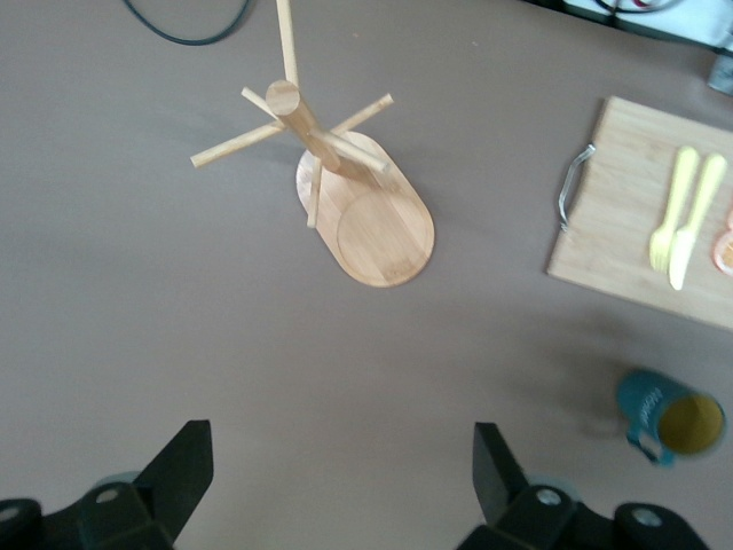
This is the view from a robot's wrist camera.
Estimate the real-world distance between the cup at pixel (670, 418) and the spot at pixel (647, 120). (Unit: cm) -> approximately 37.6 centimetres
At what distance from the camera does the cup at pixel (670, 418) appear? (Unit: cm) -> approximately 54.6 centimetres
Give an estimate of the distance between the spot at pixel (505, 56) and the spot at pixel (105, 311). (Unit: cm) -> approximately 64.6 centimetres
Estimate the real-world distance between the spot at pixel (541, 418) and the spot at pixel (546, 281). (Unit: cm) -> approximately 19.5 centimetres
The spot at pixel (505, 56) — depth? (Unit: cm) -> approximately 57.5 centimetres
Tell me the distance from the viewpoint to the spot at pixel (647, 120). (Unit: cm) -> approximately 56.2 centimetres
